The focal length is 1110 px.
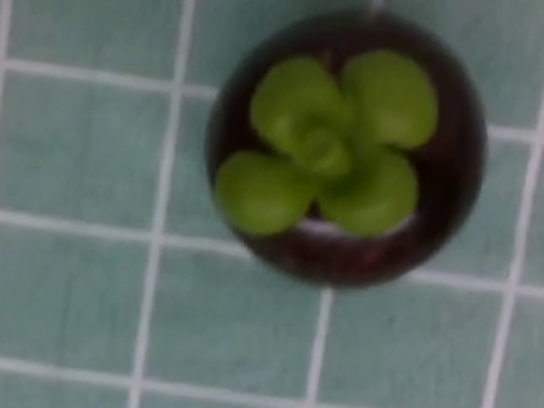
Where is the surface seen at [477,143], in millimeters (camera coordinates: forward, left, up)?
(270, -48, 14)

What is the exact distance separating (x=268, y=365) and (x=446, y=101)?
0.093 m

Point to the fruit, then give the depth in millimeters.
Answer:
[343,150], 243 millimeters

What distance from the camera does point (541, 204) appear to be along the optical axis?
312 mm

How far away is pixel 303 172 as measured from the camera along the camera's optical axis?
0.810ft

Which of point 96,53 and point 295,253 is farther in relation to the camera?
point 96,53

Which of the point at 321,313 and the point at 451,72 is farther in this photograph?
the point at 321,313

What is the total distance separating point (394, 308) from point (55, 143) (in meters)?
0.104

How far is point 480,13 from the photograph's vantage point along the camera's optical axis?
0.308m

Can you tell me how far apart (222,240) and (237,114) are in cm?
5.7

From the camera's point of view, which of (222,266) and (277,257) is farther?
(222,266)

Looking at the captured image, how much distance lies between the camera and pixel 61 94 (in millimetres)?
300

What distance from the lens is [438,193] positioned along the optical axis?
0.263 m

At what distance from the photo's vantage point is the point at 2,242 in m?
0.300

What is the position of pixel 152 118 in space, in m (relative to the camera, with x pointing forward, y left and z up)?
(0.302, 0.032, 0.023)

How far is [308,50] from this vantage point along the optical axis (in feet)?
0.841

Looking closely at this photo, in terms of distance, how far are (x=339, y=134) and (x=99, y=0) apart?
0.297ft

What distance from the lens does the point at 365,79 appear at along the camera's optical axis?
248 mm
